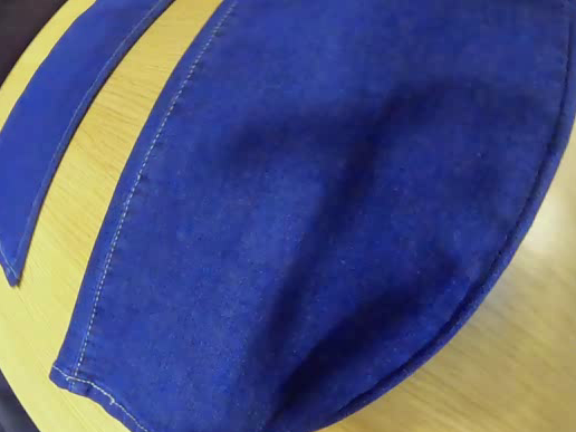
1. Depth reading at the spot at pixel <163, 35> (centimeters)? Round it.
Around 21 cm.
2. What's the distance to the spot at pixel <117, 87> from the camera position (centimeters)? Round it.
Around 22 cm.
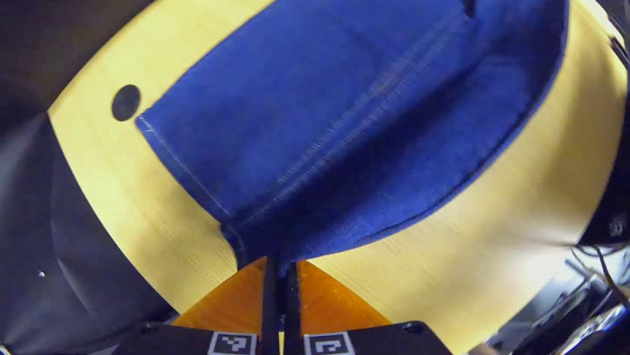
3. Depth reading at the spot at pixel <237, 79> (centimeters)? Round it.
Around 30 cm.
4. What's the distance to the spot at pixel <412, 69> from the camera position (centimeters)? Round it.
Around 29 cm.
